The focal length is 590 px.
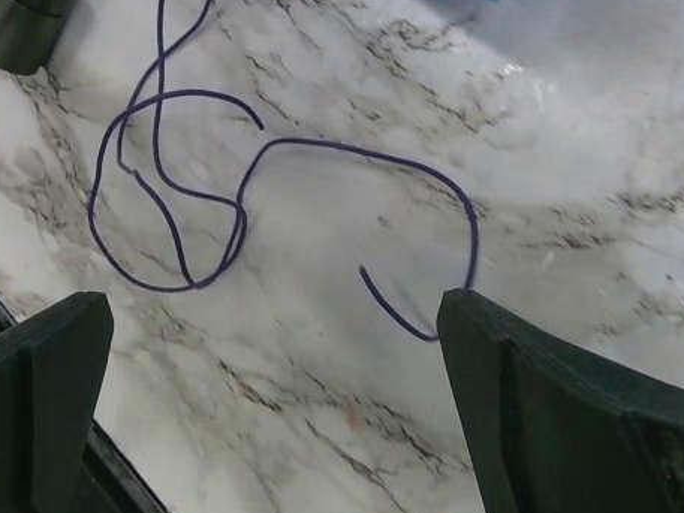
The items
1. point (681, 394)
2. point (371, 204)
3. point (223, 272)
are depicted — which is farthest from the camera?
point (223, 272)

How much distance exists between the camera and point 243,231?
0.710 feet

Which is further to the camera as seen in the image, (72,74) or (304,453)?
(72,74)

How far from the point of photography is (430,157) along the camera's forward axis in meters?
0.19

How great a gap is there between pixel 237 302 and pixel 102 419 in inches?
3.45

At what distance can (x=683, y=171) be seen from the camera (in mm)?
165

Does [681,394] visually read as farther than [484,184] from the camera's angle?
No

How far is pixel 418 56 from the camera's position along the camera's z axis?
0.19 m

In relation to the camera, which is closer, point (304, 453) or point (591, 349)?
point (591, 349)

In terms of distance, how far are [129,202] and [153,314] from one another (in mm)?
47

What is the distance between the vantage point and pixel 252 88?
0.21 meters

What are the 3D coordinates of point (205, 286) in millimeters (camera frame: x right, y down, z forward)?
(-53, 11, 225)

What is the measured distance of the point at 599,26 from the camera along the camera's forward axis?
0.17 m

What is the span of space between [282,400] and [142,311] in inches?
2.74

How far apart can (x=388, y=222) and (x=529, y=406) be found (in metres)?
0.10

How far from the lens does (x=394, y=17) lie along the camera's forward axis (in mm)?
190

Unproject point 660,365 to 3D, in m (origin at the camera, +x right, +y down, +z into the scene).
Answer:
(0.089, 0.030, 0.171)

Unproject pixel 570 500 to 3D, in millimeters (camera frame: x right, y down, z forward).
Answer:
(32, 34, 86)

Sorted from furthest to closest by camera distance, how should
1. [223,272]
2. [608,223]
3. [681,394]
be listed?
1. [223,272]
2. [608,223]
3. [681,394]

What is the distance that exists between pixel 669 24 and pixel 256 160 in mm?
133

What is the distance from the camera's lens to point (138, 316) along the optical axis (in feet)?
0.78

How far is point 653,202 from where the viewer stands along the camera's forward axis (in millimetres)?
169

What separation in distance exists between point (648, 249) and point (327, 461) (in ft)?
0.41
